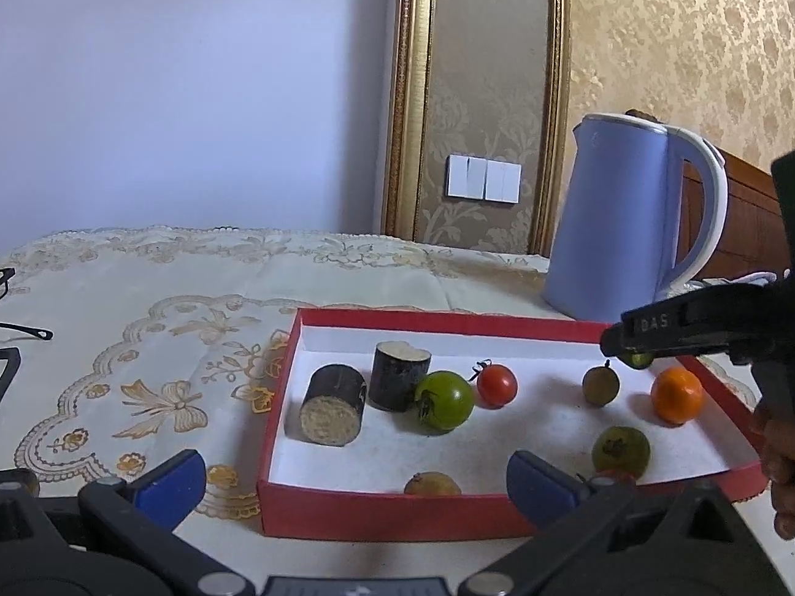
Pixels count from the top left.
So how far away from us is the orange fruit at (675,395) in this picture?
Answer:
around 26.9 cm
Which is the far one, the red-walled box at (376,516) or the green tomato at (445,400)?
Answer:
the green tomato
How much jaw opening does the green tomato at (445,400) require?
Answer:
around 3.6 cm
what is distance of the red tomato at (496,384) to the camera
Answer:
around 28.7 cm
